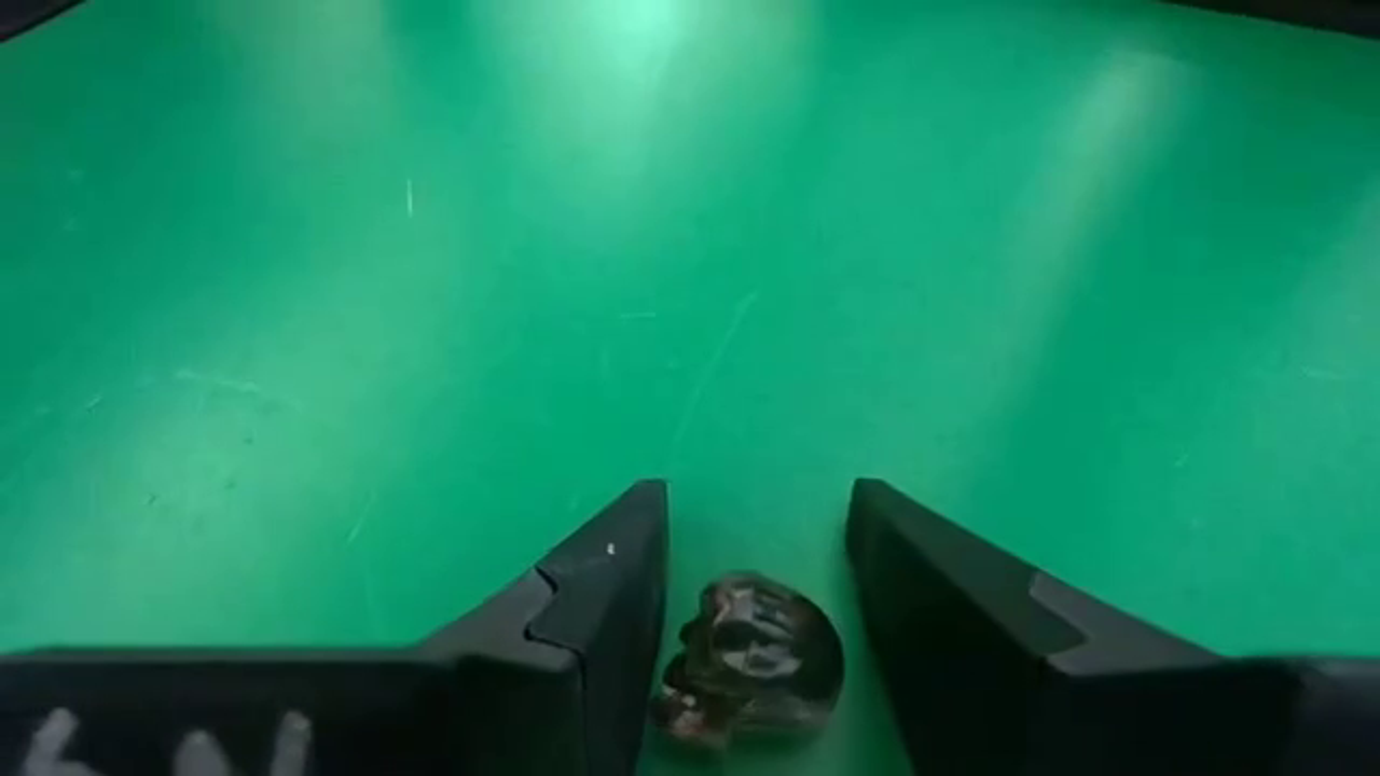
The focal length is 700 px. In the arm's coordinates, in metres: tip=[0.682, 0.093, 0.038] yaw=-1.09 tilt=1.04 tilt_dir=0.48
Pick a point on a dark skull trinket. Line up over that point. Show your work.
Dark skull trinket: at (751, 660)
Spot straight below the gripper: (763, 513)
Offset right in the image ≈ -0.004 m
Offset up in the image ≈ -0.026 m
Image right, in the arm's axes = (cos(yaw), sin(yaw)) = (cos(-1.09), sin(-1.09)) = (0.462, -0.887)
Image up, in the arm's axes = (-sin(yaw), cos(yaw)) = (0.887, 0.462)
Move = offset right * image right + offset up * image up = -0.004 * (0.462, -0.887) + (-0.026) * (0.887, 0.462) = (-0.025, -0.008) m
Target = tip + move = (0.682, 0.093) + (-0.025, -0.008) = (0.657, 0.085) m
Distance to move = sqrt((-0.025)^2 + (-0.008)^2) = 0.026 m
Lined up to begin with (within 0.02 m)? 0.026 >= 0.02, so no
